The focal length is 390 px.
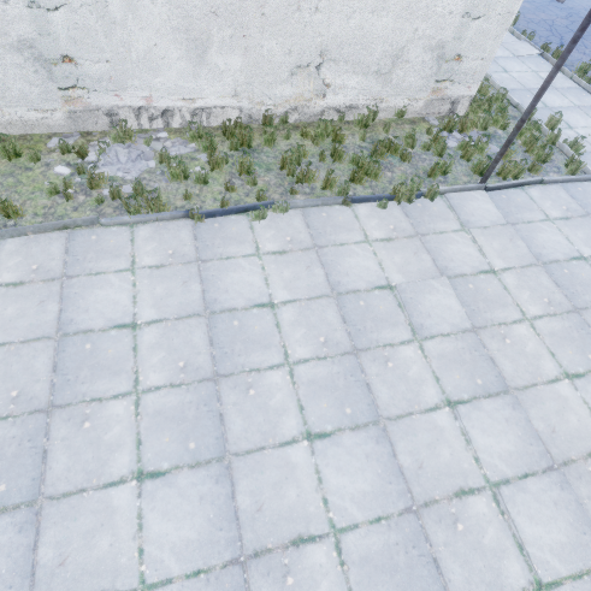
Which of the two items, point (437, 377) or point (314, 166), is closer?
point (437, 377)

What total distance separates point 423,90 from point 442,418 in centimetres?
754

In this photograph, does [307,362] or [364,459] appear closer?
[364,459]

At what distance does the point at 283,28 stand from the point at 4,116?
557 cm

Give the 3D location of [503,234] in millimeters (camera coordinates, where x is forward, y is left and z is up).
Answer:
(7416, -3939, 1183)

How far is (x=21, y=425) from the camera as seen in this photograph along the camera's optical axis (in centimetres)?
447

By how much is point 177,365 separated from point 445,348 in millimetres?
3885

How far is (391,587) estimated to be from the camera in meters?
4.14

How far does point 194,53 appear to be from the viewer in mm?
7000

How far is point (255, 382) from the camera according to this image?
203 inches

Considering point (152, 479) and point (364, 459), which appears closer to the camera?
point (152, 479)

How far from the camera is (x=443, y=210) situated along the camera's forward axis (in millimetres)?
7663

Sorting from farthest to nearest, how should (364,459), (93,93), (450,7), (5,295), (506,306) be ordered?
(450,7)
(93,93)
(506,306)
(5,295)
(364,459)

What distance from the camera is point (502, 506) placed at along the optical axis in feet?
15.5

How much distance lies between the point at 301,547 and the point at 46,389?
11.6 ft

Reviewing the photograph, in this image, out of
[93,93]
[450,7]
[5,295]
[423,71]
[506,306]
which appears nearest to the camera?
[5,295]

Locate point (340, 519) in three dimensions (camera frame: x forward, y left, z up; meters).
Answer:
(4.42, -0.49, -2.48)

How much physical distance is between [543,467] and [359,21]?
8055 mm

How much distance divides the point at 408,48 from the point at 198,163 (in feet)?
16.7

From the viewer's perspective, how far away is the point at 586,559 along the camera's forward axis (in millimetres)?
4538

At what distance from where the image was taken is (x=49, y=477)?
4.23 metres

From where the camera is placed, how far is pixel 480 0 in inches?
300

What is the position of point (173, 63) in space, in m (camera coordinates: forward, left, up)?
(7.04, 2.31, 4.42)
